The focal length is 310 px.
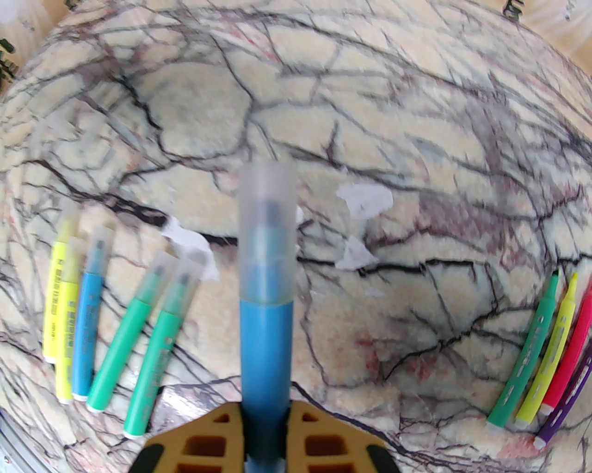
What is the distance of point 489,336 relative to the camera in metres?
0.151

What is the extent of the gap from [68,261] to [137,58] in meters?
0.217

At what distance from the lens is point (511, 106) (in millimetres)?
185

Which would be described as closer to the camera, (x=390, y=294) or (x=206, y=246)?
(x=390, y=294)

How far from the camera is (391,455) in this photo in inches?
2.03

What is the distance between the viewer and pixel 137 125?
234 millimetres

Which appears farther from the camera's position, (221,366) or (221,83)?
(221,83)

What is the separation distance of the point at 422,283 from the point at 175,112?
220 mm

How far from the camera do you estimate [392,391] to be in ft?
0.510

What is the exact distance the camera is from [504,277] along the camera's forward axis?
0.518ft

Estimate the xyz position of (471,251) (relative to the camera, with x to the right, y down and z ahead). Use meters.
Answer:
(0.132, 0.008, 0.167)

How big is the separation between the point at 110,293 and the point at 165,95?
169mm

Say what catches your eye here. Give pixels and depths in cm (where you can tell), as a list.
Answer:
- blue pen (267, 350): 7.8 cm
- see-through pen cap (267, 231)

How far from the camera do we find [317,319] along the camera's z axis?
6.85 inches

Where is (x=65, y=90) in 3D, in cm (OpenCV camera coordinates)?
(-24.1, -17.8, 27.7)

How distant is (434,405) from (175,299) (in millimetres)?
174

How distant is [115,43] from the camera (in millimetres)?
282
